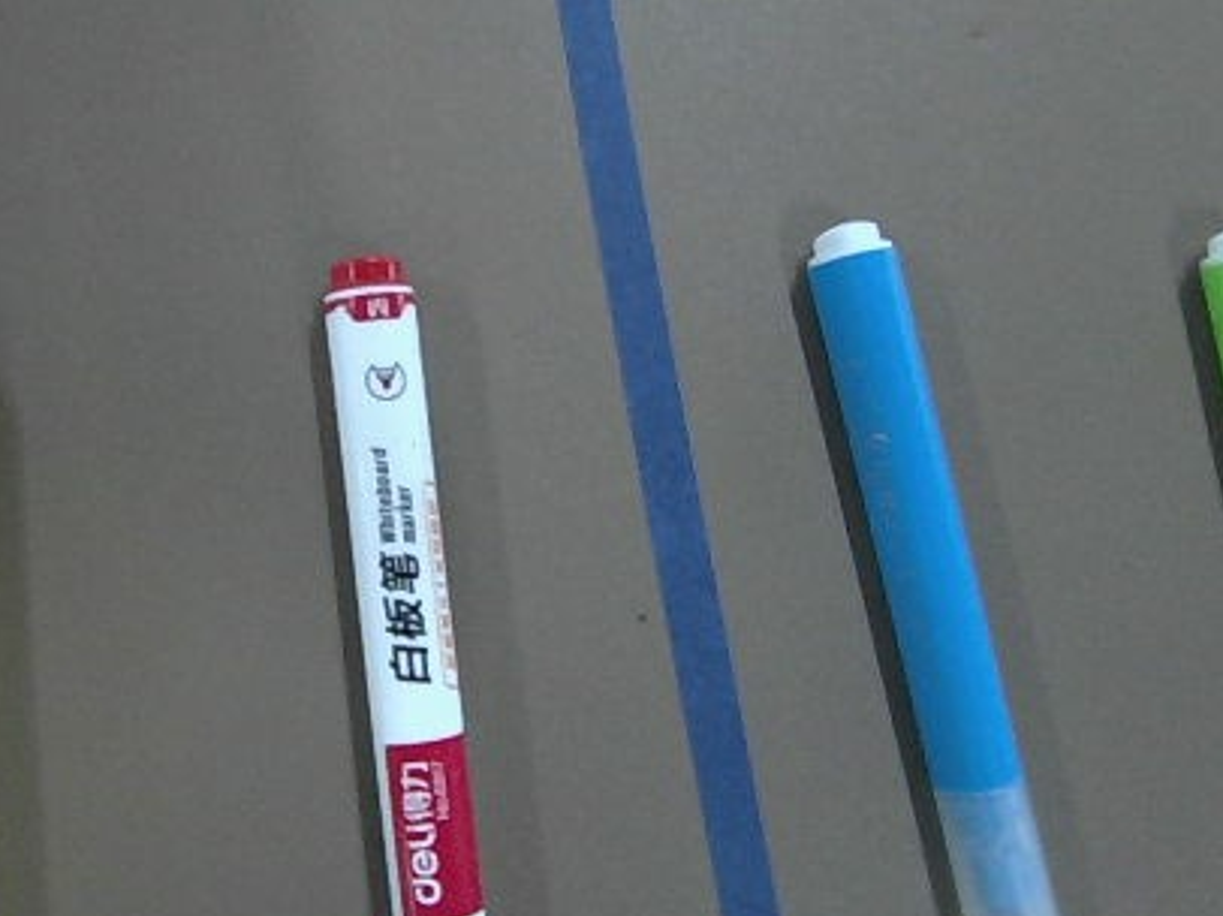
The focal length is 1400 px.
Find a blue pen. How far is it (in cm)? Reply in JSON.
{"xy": [857, 275], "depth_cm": 24.3}
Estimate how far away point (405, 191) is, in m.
0.252
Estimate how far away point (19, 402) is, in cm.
24.2
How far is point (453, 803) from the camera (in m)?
0.225
